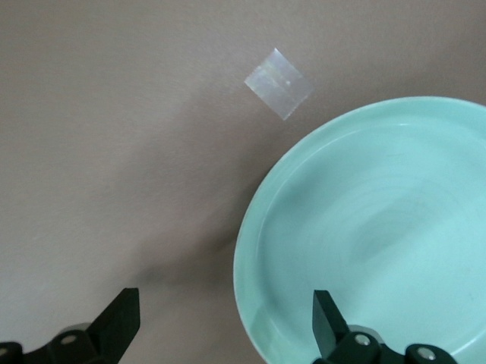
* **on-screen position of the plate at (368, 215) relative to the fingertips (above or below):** Above.
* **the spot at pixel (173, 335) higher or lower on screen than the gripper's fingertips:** Lower.
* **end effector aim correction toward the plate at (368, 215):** Right 8.1 centimetres, up 4.4 centimetres.
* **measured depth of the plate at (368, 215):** 16.8 centimetres.
